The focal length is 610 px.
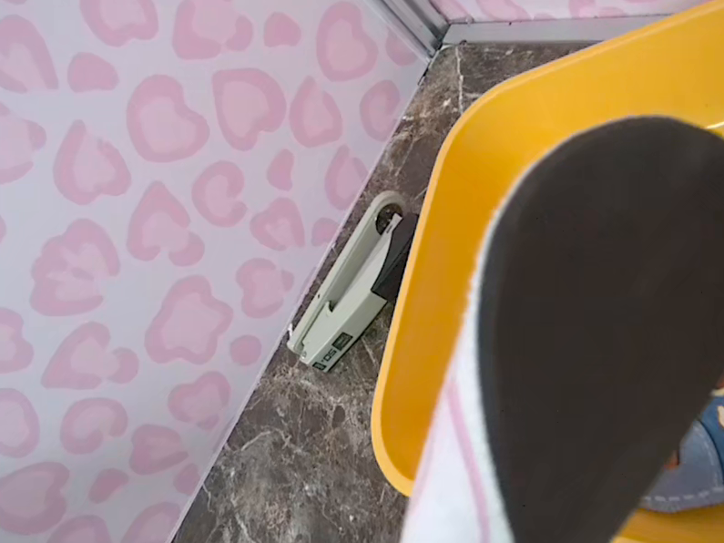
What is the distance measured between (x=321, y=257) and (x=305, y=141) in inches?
4.70

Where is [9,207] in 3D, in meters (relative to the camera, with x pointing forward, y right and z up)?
(0.527, -0.289, 0.049)

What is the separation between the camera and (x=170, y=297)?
61.3 cm

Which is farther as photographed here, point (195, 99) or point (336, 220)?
point (336, 220)

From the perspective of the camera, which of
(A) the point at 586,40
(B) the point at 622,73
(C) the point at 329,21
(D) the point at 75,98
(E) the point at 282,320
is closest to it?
(B) the point at 622,73

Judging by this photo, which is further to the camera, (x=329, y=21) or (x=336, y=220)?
(x=336, y=220)

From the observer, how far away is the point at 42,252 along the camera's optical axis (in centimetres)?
54.8

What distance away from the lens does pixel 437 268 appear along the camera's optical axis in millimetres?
387

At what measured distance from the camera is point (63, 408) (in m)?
0.592

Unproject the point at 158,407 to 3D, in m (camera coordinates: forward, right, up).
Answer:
(0.636, -0.206, -0.130)

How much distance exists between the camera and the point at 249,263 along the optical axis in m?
0.643

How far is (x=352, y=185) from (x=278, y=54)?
0.490ft

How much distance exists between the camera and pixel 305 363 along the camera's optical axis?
504mm

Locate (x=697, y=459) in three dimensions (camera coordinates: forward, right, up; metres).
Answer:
(0.269, 0.154, -0.080)

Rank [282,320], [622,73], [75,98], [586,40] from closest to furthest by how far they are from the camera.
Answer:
[622,73], [586,40], [75,98], [282,320]

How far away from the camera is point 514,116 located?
39.3cm

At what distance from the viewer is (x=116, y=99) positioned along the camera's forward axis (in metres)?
0.544

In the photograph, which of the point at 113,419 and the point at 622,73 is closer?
the point at 622,73

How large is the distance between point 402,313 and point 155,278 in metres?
0.322

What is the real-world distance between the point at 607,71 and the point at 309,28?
34.5cm

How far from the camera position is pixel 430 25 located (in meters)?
0.641

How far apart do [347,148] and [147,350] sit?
0.922 feet

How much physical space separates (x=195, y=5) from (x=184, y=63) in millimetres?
47
